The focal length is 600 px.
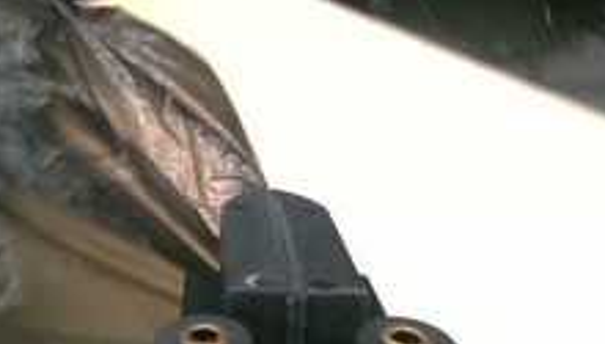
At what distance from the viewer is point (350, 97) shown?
1.432 feet

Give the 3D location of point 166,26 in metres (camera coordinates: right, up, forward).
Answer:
(-0.121, 0.129, 0.522)

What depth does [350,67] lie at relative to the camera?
0.467m

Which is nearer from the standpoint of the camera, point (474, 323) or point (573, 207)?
point (474, 323)

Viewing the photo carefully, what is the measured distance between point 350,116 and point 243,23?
0.159 meters

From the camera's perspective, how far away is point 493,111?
1.387 ft

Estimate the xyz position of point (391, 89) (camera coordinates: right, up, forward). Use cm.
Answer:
(6.1, 5.8, 44.3)

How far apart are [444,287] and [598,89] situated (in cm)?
152.4

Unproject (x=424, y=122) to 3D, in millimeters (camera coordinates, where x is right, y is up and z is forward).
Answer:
(78, 32, 414)

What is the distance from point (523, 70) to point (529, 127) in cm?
140.9

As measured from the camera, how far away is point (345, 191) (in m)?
0.365

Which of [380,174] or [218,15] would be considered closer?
[380,174]

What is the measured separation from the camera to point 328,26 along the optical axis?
512 mm

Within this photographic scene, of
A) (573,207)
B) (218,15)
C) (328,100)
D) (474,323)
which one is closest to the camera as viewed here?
(474,323)

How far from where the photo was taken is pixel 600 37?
1.842m

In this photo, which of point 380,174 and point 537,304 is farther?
point 380,174

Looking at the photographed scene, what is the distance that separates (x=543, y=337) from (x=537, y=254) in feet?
0.167

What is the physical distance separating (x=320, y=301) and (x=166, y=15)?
1.647 ft

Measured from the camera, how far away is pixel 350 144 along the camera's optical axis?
1.308ft

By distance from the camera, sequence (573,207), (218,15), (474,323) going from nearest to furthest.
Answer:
(474,323) < (573,207) < (218,15)

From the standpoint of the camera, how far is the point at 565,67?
1.739 metres

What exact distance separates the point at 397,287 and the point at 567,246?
0.094 m

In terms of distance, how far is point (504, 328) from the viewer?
11.66 inches
